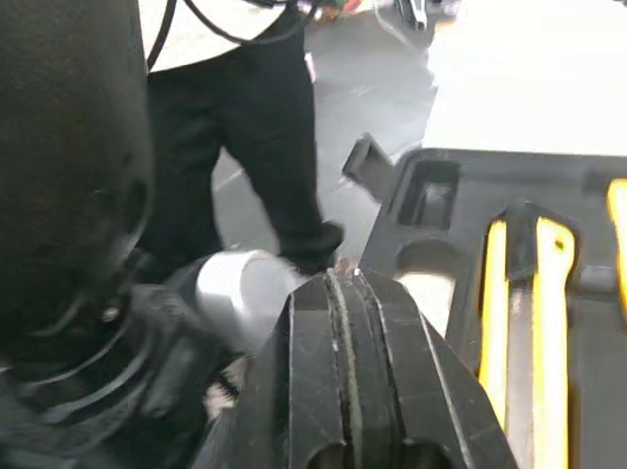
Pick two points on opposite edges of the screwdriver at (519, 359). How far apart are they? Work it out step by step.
Physical span ≈ 2.9 cm
Opposite edges: (482, 358), (567, 361)
Apparent span = √((567 - 482)² + (361 - 358)²) = 85 px
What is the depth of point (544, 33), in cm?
41.6
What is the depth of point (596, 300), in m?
0.189
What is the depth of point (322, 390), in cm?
6.1
